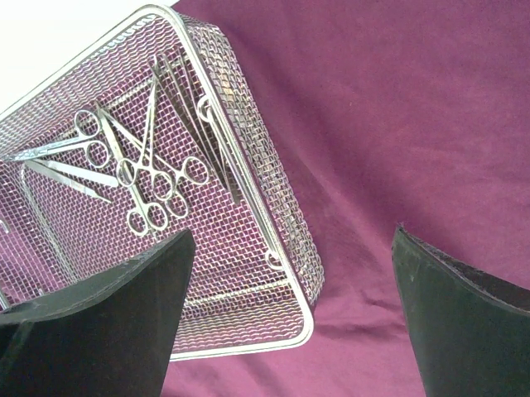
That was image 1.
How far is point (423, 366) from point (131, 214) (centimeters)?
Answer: 32.3 centimeters.
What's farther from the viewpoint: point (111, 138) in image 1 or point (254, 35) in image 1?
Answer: Point (111, 138) in image 1.
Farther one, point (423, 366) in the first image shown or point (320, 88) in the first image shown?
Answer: Point (320, 88) in the first image shown.
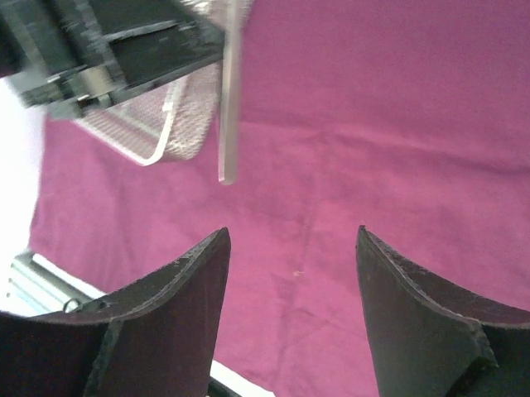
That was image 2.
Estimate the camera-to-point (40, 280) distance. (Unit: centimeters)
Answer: 66.2 centimeters.
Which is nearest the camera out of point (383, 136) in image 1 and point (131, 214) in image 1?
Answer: Point (383, 136) in image 1.
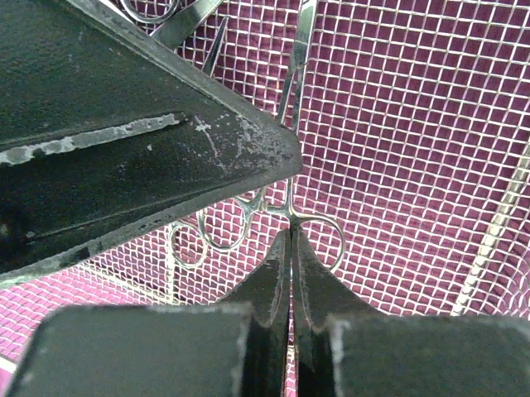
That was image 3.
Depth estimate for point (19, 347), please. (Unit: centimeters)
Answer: 34.0 centimeters.
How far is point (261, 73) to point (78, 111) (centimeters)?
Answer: 8.7 centimeters.
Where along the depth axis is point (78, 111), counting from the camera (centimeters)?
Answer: 8.1 centimeters.
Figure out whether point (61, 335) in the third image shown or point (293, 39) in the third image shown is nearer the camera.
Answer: Point (61, 335) in the third image shown.
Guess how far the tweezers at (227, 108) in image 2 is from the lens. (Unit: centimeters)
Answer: 20.7 centimeters.
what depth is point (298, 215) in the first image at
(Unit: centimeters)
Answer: 28.0 centimeters.
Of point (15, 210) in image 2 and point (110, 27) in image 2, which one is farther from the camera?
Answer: Point (15, 210) in image 2.
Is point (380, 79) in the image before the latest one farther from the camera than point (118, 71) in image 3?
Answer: Yes.
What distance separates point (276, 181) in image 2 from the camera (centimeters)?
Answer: 39.1 centimeters.
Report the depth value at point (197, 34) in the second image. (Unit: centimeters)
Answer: 18.5 centimeters.
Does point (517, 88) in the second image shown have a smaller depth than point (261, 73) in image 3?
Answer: No.
